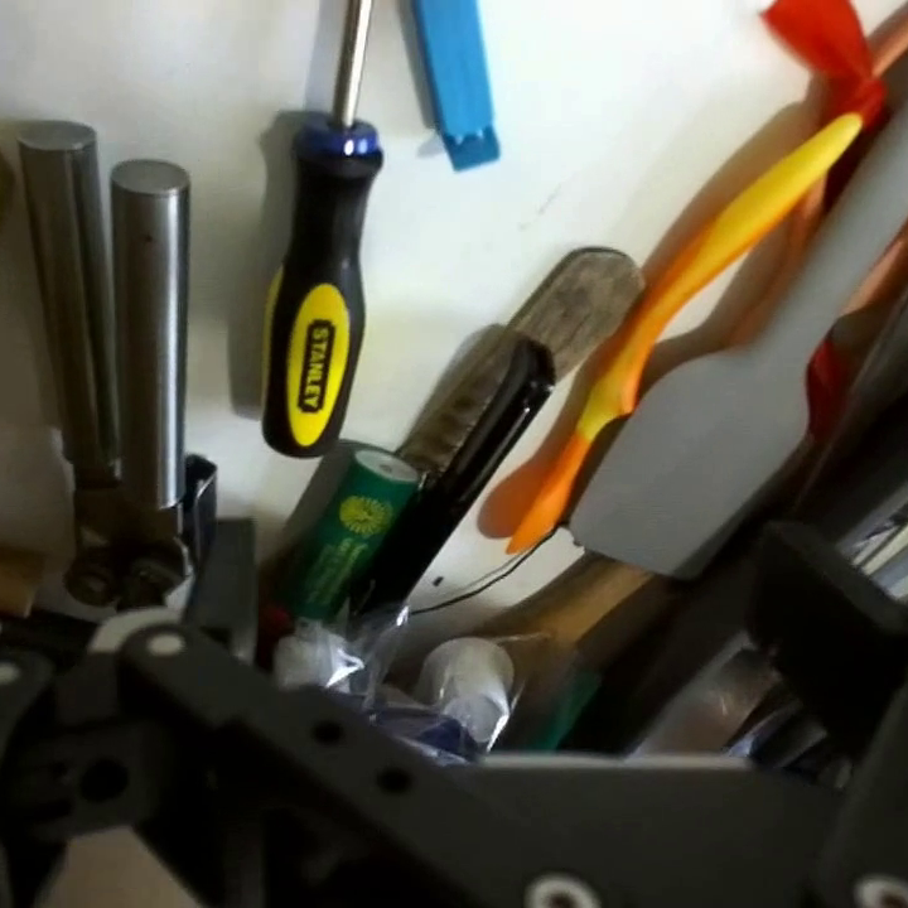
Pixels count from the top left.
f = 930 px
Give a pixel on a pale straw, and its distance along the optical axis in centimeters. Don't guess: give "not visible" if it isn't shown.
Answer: not visible
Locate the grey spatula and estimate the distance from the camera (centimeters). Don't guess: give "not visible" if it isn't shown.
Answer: (x=685, y=468), 29 centimetres
